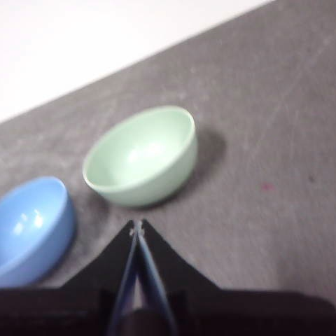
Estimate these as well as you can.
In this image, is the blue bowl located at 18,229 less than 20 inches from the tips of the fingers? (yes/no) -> yes
